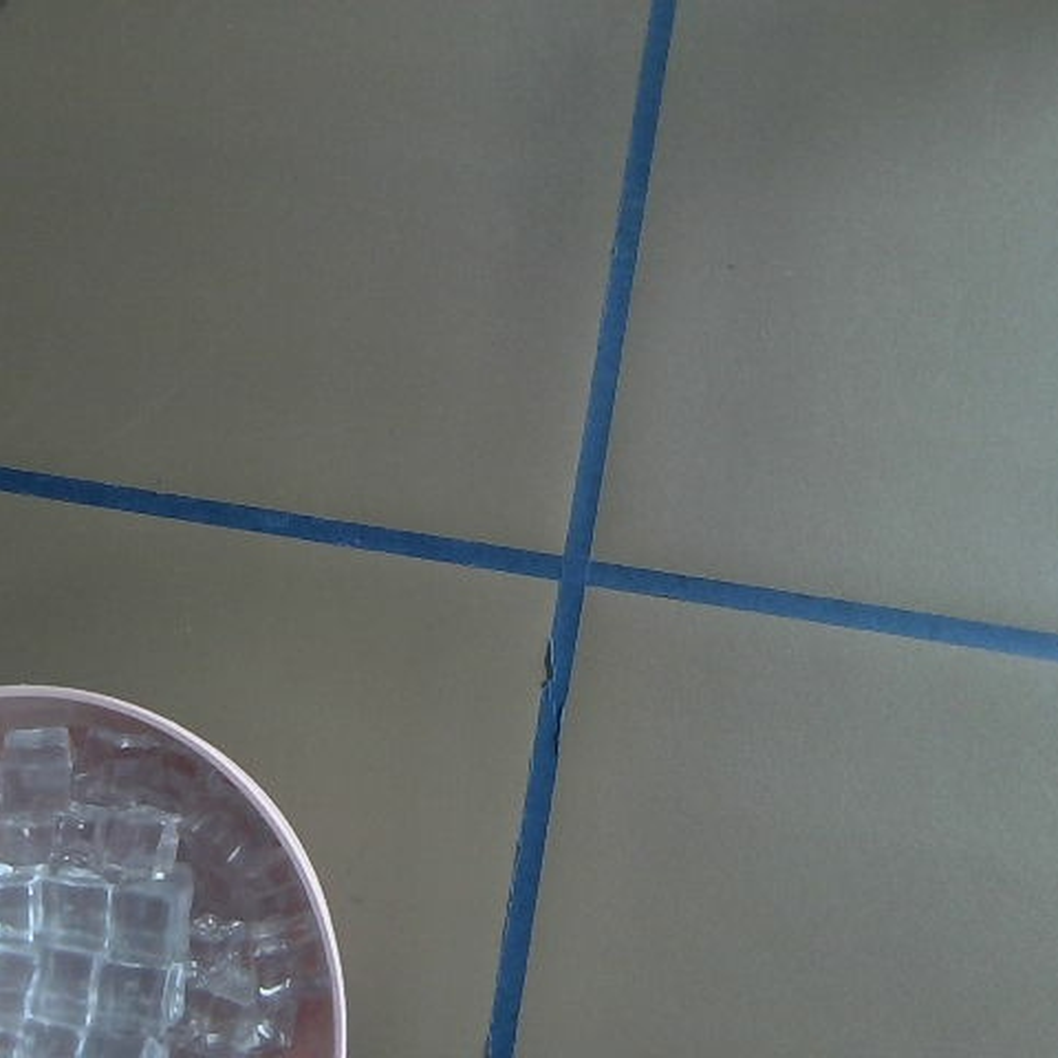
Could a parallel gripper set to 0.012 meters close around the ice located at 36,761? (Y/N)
N.
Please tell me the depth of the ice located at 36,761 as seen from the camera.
~0.359 meters.
